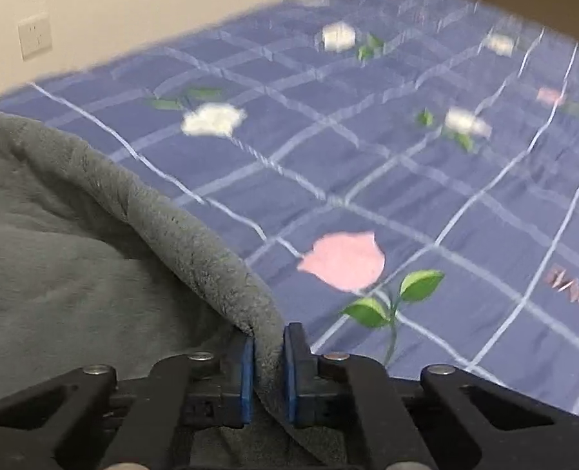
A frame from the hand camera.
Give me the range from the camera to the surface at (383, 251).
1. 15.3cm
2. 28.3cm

2

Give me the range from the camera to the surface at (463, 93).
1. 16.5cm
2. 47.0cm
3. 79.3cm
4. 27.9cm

2

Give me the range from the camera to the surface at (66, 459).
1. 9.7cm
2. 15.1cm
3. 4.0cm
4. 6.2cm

4

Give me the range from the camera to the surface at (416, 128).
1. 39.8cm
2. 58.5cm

1

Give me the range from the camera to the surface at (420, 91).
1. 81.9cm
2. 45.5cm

2

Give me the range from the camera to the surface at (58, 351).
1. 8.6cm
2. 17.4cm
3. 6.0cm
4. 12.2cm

2

